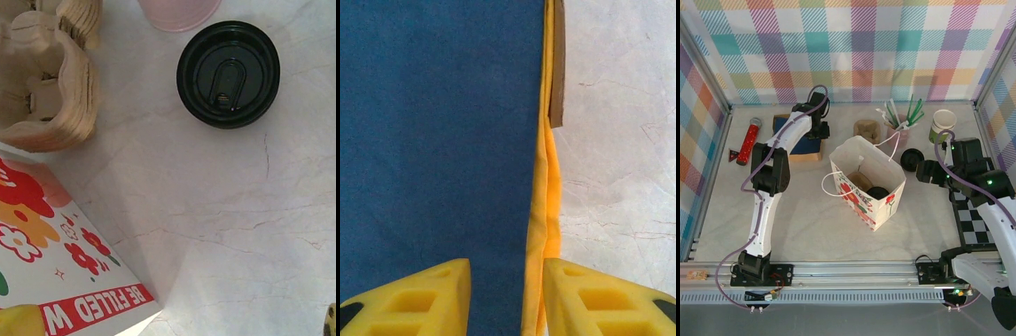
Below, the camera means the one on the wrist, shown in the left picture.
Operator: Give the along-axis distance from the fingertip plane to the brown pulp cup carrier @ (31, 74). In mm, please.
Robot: 303mm
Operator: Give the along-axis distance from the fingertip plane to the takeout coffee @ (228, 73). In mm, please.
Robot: 266mm
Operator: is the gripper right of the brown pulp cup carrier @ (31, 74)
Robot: yes
